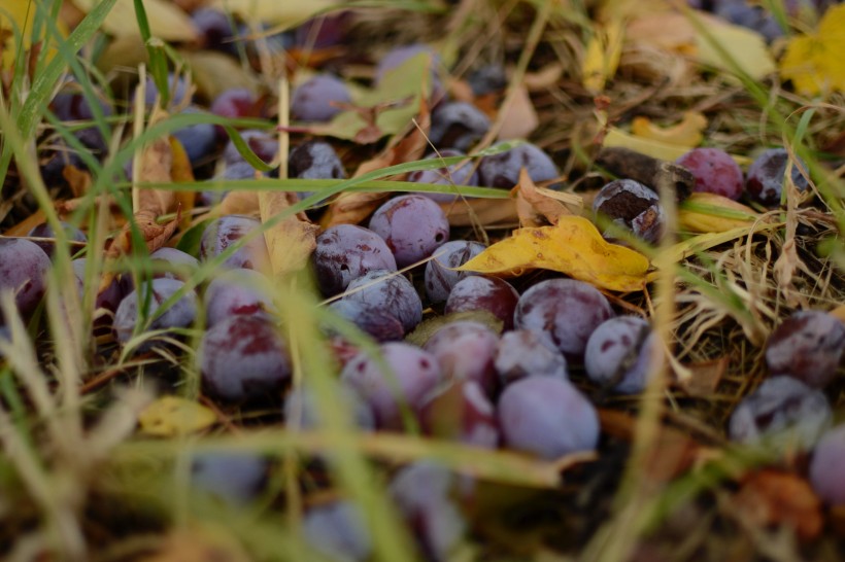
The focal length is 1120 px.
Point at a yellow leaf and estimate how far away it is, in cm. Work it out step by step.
Position in the image: (565, 255)
Edges: (458, 268), (647, 264)
Apparent span = sqrt((647 - 458)^2 + (268 - 264)^2) = 189 px
True span: about 8.1 cm
Depth = focal length * true span / apparent span = 1120 * 8.1 / 189 = 48.0 cm
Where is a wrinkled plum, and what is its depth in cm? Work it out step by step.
Position in the image: (546, 418)
Edges: (498, 406), (598, 431)
Apparent span = sqrt((598 - 498)^2 + (431 - 406)^2) = 103 px
True span: about 3.6 cm
Depth = focal length * true span / apparent span = 1120 * 3.6 / 103 = 39.1 cm
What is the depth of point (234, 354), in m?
0.42
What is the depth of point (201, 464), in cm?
38.2
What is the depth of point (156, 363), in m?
0.45
